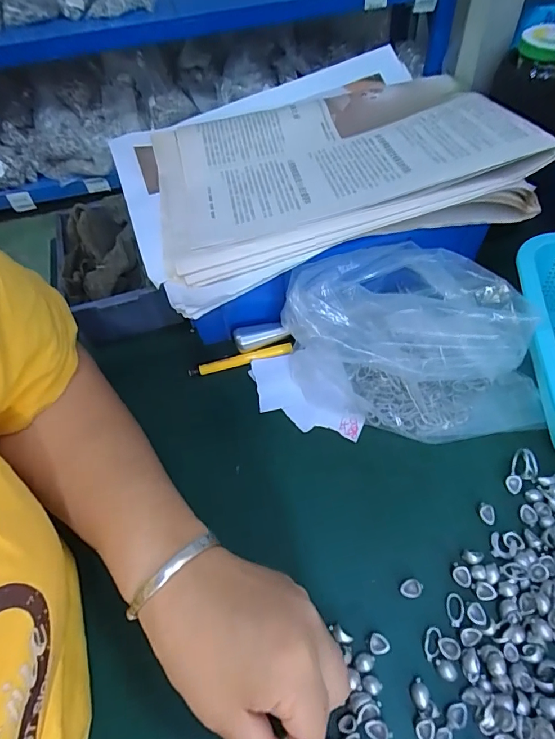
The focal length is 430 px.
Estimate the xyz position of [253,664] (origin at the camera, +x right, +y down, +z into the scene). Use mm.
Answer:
(-10, 131, 193)

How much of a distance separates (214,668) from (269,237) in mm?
248

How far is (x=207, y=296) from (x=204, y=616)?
19.1 cm

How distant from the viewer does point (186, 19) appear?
1.589 m

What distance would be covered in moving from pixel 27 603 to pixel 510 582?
10.23 inches

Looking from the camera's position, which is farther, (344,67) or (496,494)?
(344,67)

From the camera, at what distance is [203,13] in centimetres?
155.3

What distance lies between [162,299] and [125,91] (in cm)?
209.7

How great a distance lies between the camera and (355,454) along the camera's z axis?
12.85 inches

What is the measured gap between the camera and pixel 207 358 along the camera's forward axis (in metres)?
0.380

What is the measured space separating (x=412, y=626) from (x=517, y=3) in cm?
45.1

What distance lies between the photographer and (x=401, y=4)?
1.462m

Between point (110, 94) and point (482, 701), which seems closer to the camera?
point (482, 701)

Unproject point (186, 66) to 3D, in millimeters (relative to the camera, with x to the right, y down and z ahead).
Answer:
(-372, -1245, 1804)

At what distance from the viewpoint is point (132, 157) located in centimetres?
42.4

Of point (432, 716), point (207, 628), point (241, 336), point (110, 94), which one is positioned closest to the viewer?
point (207, 628)

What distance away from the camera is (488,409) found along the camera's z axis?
13.12 inches

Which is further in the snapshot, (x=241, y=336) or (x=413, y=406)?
(x=241, y=336)

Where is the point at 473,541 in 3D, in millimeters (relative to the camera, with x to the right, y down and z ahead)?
(128, 113, 280)

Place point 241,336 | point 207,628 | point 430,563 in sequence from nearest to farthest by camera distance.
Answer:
point 207,628 → point 430,563 → point 241,336

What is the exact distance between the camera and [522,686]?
0.761 feet

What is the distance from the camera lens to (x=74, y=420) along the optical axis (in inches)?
10.35

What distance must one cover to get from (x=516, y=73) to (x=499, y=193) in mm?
120
